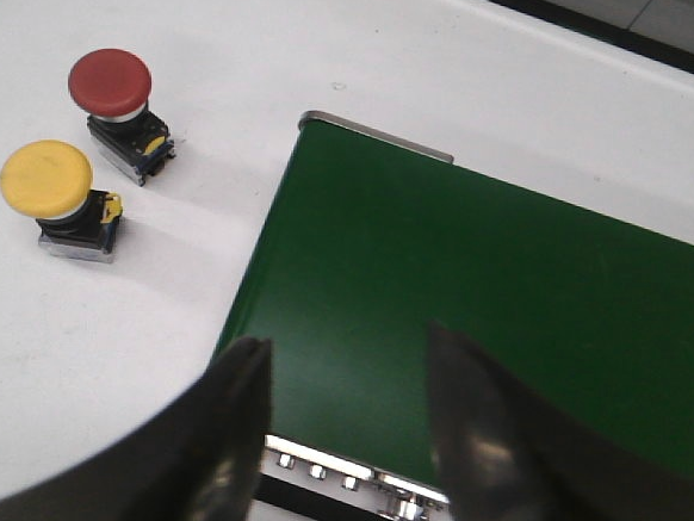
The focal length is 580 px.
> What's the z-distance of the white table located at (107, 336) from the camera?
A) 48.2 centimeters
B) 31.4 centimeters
B)
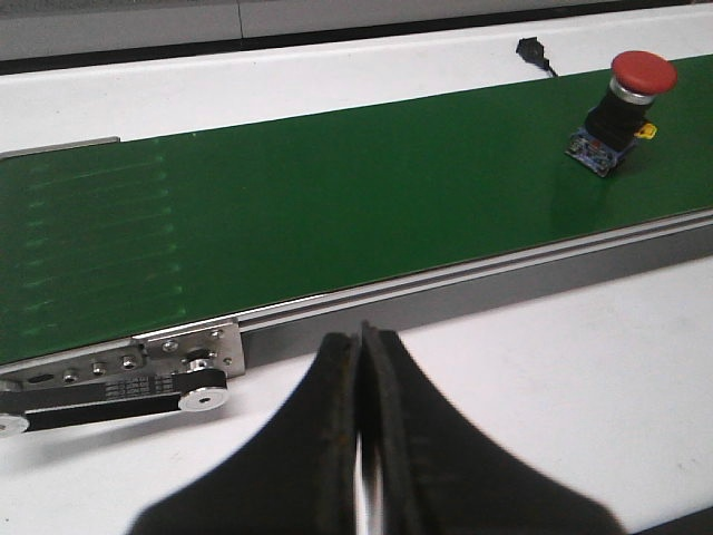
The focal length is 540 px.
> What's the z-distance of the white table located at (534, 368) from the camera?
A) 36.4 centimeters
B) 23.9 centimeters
A)
